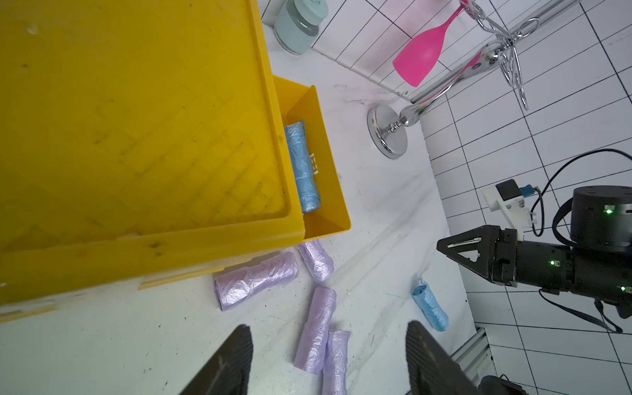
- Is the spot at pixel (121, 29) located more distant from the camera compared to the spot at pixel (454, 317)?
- no
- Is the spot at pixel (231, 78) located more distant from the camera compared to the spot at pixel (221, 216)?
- yes
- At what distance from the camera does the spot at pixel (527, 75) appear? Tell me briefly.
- Around 24.8 inches.
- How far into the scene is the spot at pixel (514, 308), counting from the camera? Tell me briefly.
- Roughly 24.9 inches.
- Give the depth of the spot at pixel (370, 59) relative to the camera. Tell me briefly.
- Around 25.8 inches.
